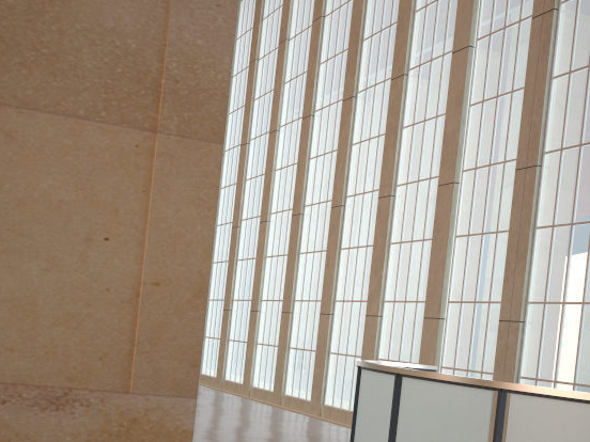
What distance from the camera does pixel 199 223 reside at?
764cm

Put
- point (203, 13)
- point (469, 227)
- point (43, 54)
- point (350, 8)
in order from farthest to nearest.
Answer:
point (350, 8) > point (469, 227) > point (203, 13) > point (43, 54)

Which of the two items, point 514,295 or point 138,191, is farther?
point 514,295

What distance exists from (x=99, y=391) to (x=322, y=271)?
24505 mm

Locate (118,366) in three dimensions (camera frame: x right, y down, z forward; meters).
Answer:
(-1.39, 1.14, 7.32)

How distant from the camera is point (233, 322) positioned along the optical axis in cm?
3900

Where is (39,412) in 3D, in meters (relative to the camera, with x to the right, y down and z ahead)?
(-1.94, 1.45, 7.02)

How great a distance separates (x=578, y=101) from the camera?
20824 millimetres

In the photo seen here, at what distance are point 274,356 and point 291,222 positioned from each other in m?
4.90

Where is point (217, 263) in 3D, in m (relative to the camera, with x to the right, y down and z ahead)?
(-3.43, 1.87, 41.94)

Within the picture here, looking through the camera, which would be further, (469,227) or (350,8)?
(350,8)

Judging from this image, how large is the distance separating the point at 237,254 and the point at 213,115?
32.0 meters

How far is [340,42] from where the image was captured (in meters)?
33.1

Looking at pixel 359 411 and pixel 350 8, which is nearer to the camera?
pixel 359 411

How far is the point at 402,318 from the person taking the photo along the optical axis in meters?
26.2

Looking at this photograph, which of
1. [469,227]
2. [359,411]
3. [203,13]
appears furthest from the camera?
[469,227]

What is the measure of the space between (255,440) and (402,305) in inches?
373

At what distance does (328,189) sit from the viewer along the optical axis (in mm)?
32089

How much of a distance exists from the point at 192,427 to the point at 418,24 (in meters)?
22.3

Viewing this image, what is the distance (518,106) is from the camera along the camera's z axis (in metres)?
22.8

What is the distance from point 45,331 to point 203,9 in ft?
9.34

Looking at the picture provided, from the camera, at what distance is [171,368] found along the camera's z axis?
7453 mm

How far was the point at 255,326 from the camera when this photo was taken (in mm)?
36151
